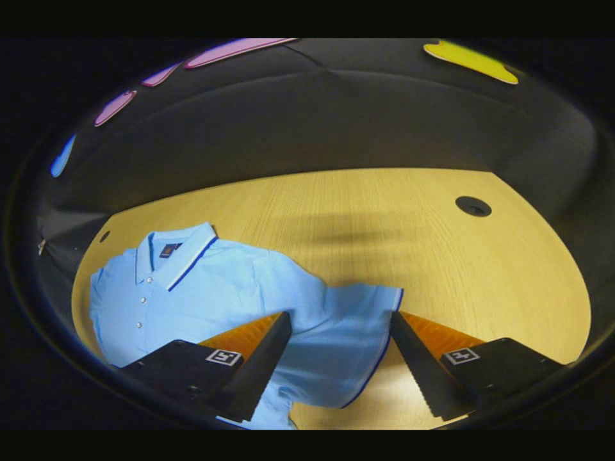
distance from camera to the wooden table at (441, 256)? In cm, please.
approx. 17.4 cm
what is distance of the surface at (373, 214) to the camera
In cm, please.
approx. 23.9 cm
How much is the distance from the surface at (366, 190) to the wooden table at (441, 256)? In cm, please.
approx. 15.8 cm
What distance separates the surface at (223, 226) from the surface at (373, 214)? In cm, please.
approx. 22.2 cm
